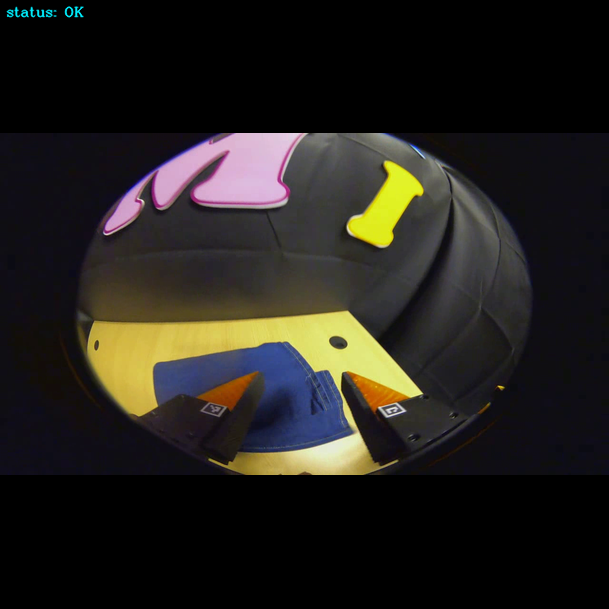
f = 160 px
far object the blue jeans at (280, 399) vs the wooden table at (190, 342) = wooden table
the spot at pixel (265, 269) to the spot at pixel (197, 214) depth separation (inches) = 5
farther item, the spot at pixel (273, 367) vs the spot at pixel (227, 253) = spot at pixel (273, 367)
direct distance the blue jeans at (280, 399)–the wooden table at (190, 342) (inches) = 9
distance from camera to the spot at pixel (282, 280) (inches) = 12
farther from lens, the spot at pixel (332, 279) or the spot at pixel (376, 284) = spot at pixel (376, 284)
